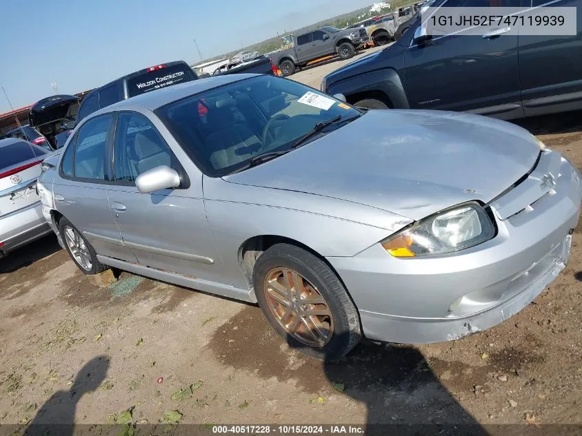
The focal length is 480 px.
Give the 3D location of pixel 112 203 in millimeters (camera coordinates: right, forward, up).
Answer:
(-1389, 3753, 113)

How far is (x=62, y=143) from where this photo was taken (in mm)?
6912

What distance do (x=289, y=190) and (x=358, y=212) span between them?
449 mm

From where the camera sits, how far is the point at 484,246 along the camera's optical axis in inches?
85.8

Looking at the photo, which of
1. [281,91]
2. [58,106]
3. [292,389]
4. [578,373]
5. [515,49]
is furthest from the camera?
[58,106]

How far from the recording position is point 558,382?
2257 millimetres

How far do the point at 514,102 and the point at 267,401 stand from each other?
387 cm

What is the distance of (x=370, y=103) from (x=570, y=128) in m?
2.14

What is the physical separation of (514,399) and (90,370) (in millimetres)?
2824

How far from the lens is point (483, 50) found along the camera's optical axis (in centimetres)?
482

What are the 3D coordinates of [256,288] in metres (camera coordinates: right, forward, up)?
(-0.21, 2.95, -0.43)

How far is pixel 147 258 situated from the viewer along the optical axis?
12.4 ft

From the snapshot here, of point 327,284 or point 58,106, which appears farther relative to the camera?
point 58,106

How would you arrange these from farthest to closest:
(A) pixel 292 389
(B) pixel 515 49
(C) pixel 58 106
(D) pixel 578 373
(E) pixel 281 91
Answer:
(C) pixel 58 106
(B) pixel 515 49
(E) pixel 281 91
(A) pixel 292 389
(D) pixel 578 373

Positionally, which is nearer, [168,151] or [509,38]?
[168,151]

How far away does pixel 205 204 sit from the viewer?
9.68ft

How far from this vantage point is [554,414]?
2.11 meters

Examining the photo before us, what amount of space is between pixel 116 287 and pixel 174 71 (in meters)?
5.31

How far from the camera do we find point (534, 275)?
240cm

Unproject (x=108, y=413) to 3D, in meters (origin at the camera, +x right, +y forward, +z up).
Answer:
(-1.14, 3.02, -1.22)

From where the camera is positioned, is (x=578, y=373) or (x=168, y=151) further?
(x=168, y=151)

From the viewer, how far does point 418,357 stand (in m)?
2.68

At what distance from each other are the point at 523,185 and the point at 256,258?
1.54 m
